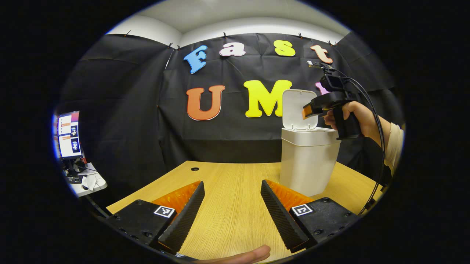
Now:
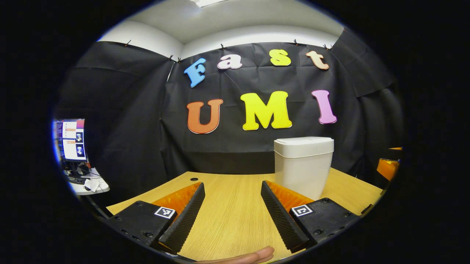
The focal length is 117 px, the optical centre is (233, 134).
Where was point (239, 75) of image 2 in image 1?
[242, 62]
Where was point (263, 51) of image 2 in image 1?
[267, 40]
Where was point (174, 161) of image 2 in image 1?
[173, 150]
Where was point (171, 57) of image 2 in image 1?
[170, 45]
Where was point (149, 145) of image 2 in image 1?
[147, 134]
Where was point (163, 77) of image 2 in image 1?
[161, 65]
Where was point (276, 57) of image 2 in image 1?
[281, 47]
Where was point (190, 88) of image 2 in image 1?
[190, 74]
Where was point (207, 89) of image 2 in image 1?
[208, 75]
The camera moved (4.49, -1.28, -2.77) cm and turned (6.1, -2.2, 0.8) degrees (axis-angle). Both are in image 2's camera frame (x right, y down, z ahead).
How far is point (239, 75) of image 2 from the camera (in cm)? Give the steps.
Match in image 1: (242, 62)
Lens distortion: too large to triangulate
Depth by eye: about 82.9 cm
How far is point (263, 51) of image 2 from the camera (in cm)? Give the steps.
Match in image 1: (267, 40)
Lens distortion: too large to triangulate
Depth by eye: about 80.4 cm
